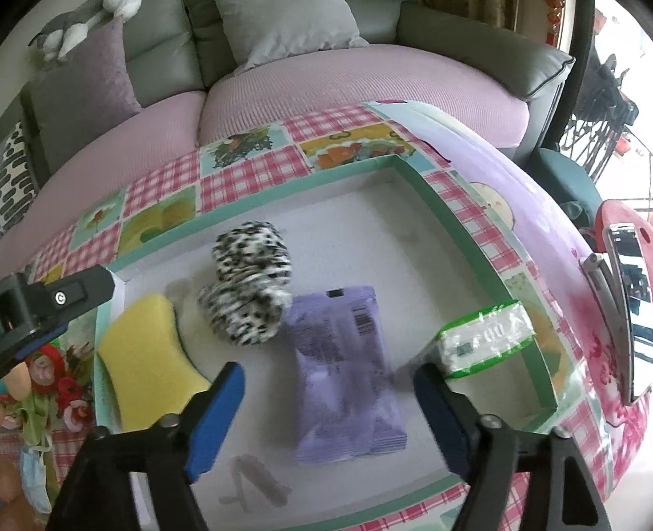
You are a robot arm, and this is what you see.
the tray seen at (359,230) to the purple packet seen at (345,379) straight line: 5 inches.
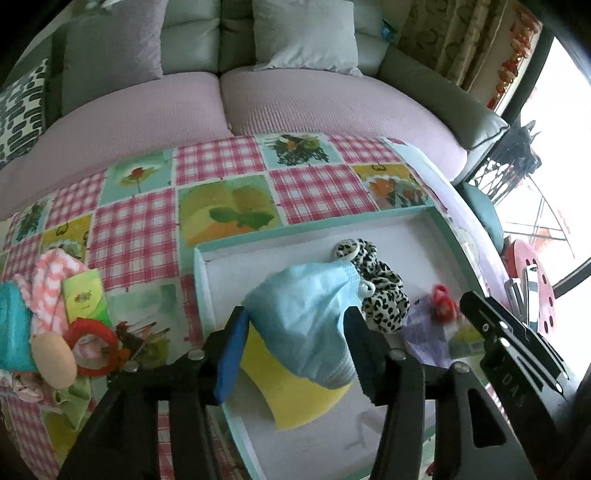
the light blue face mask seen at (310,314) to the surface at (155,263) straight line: 7 inches.
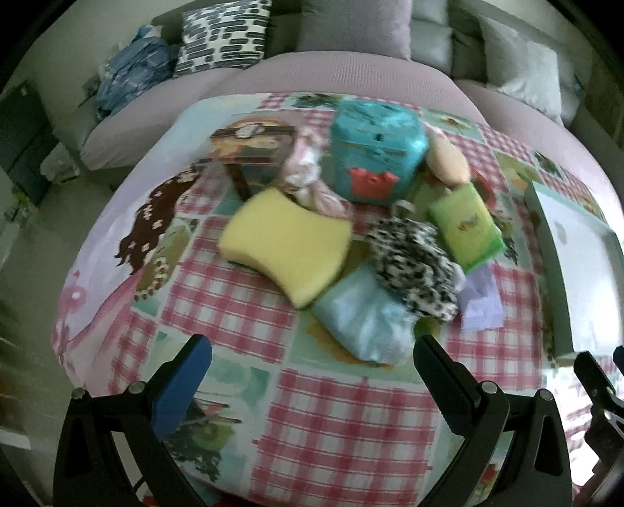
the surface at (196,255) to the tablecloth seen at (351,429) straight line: 8 inches.
